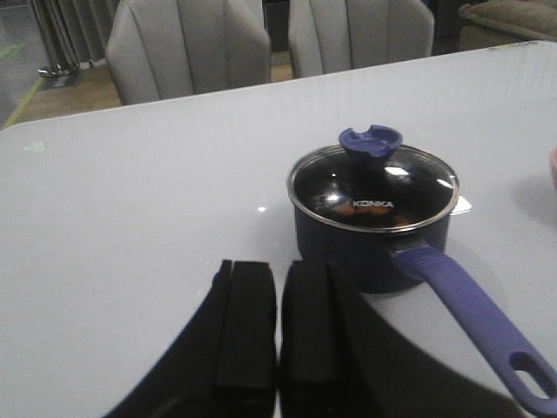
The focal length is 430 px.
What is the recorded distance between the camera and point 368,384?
62 mm

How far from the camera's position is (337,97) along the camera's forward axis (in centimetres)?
85.8

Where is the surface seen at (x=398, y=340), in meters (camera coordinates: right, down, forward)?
(0.021, 0.026, 0.075)

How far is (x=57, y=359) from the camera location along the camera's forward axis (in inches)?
15.37

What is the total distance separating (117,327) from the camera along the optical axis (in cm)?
41.6

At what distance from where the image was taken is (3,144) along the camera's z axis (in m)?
0.775

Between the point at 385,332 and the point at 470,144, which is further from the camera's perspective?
the point at 470,144

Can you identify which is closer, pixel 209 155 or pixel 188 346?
pixel 188 346

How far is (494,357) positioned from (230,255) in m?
0.298

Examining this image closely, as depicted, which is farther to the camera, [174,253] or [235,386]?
[174,253]

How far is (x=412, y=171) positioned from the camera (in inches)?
17.02

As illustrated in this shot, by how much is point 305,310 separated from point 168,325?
0.358 m

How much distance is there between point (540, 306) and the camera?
39.8 centimetres

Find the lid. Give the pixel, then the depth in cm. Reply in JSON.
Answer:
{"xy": [375, 186], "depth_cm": 40.4}

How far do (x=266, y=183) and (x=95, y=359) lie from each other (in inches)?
12.27

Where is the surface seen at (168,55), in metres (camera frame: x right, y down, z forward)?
(-0.334, -0.403, 1.290)

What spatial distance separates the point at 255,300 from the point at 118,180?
0.606 meters

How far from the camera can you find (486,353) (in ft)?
0.841
